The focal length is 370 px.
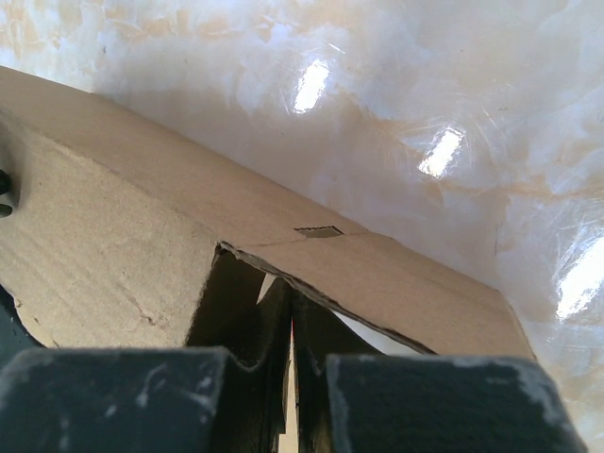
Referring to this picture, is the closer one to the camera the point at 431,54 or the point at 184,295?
the point at 184,295

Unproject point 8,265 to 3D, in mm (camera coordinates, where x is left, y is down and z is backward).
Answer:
(80, 10, -100)

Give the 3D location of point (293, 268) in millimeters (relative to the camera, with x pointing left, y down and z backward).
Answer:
(1, 7, -66)

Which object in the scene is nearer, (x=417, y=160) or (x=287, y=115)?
(x=417, y=160)

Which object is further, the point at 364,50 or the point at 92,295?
the point at 364,50

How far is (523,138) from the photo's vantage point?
0.113 m

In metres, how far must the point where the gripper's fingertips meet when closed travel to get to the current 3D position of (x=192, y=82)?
0.103

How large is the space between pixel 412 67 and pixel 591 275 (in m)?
0.087

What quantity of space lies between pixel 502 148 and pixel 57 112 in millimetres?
139

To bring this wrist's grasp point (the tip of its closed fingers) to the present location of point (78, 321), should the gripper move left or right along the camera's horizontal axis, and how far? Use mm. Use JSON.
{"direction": "left", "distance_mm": 48}

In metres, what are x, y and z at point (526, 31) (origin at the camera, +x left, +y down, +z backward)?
(-0.066, -0.058, -0.108)

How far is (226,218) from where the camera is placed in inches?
2.99

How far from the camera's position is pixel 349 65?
0.135 meters

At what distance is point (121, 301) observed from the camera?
7.7 cm

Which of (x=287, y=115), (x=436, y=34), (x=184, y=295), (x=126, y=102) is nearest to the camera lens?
(x=184, y=295)

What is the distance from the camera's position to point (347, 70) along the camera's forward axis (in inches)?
5.35

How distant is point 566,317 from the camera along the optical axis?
0.383ft

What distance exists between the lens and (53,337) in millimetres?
92

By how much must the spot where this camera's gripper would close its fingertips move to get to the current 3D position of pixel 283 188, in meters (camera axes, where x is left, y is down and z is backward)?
(0.004, -0.037, -0.005)

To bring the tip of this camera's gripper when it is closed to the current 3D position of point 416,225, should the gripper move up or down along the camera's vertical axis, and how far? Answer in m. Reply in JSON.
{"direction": "up", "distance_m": 0.022}

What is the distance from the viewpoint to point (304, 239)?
88 millimetres

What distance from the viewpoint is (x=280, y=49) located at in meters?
0.147

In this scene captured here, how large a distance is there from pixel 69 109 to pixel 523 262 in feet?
0.527

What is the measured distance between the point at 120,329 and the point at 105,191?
0.030 meters

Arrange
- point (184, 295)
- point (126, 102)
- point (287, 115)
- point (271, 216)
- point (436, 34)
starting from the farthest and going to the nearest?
point (126, 102), point (287, 115), point (436, 34), point (271, 216), point (184, 295)

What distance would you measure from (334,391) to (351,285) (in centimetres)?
4.0

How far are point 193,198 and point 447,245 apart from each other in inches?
3.59
